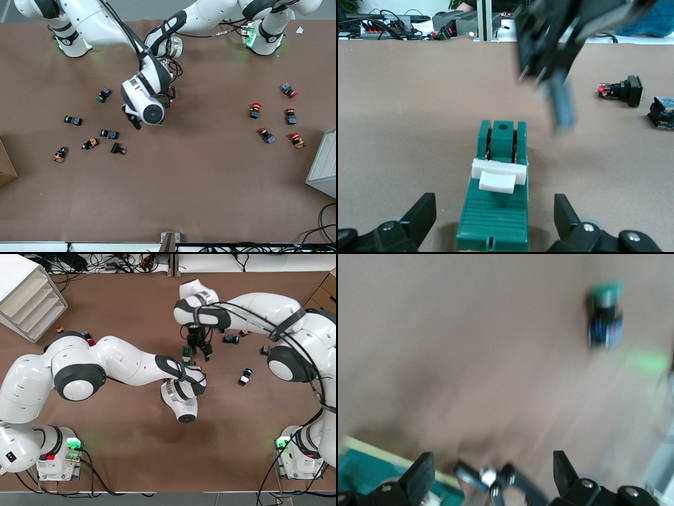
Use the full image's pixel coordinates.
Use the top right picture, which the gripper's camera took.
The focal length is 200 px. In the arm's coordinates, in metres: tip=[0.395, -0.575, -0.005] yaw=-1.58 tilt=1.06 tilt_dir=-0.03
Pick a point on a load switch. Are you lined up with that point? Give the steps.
Load switch: pixel (495, 202)
Going straight down, the gripper lands at: (494, 205)
Error right in the image: about 0.002 m
Error up in the image: about -0.017 m
Image right, in the arm's axes = (cos(yaw), sin(yaw)) = (cos(-1.58), sin(-1.58)) = (-0.009, -1.000)
Image up, in the arm's axes = (-sin(yaw), cos(yaw)) = (1.000, -0.009)
Move = error right * image right + error up * image up = 0.002 * (-0.009, -1.000) + (-0.017) * (1.000, -0.009) = (-0.017, -0.002) m
Goal = tip + move = (0.395, -0.575) + (-0.017, -0.002) = (0.378, -0.577) m
Length of the move = sqrt((-0.017)^2 + (-0.002)^2) = 0.017 m
Lined up (within 0.02 m)? 0.017 < 0.02, so yes
